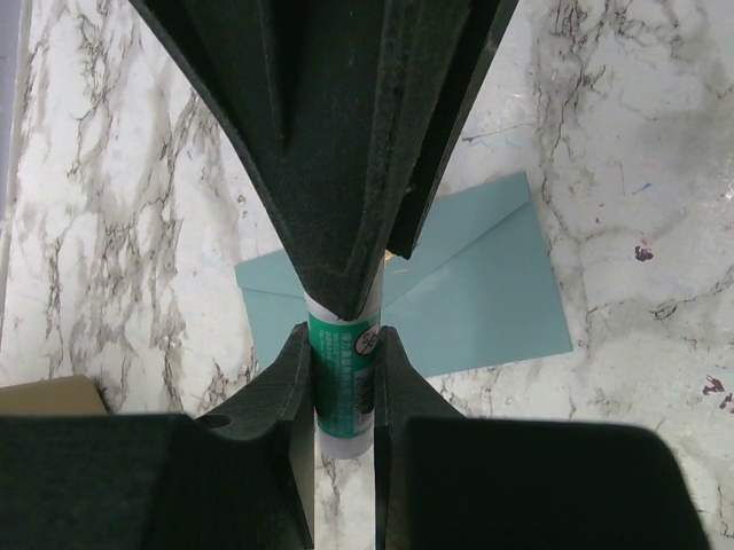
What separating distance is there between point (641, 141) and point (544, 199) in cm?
5.9

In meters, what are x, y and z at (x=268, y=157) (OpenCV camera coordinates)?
(-0.019, -0.023, 0.086)

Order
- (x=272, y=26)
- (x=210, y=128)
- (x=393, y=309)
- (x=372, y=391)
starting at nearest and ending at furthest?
(x=272, y=26) < (x=372, y=391) < (x=393, y=309) < (x=210, y=128)

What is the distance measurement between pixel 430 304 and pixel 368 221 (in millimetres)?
218

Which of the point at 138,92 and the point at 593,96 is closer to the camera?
the point at 593,96

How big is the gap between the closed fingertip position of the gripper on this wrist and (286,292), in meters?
0.20

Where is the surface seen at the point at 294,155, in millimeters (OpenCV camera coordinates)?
(-14, -23, 82)

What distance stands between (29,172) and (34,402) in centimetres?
24.2

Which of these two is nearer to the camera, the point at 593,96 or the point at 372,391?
the point at 372,391

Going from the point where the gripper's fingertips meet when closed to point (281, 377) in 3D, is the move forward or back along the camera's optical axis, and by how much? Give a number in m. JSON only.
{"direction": "back", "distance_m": 0.051}

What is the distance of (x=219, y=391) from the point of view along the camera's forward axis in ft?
1.20

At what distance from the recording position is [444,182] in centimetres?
29.1

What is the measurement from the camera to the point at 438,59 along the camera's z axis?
0.06 meters

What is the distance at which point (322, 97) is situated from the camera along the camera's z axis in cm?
7.3

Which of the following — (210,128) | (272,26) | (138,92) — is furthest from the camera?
(138,92)

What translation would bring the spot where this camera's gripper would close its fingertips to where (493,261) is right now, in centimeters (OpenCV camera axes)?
(8.3, -3.0, 12.8)

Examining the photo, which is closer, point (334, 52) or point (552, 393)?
point (334, 52)

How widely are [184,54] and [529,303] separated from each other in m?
0.24

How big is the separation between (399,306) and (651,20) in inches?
8.57

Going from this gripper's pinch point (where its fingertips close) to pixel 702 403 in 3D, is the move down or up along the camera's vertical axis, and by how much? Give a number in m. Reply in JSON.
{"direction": "down", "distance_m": 0.048}

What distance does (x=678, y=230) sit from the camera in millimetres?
243

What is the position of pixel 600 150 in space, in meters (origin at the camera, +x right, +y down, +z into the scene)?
(0.132, -0.075, 0.256)

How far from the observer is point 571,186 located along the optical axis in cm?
26.2

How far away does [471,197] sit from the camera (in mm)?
282

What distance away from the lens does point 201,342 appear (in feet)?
1.22

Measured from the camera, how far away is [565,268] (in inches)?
10.42

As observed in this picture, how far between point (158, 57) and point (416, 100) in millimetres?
404
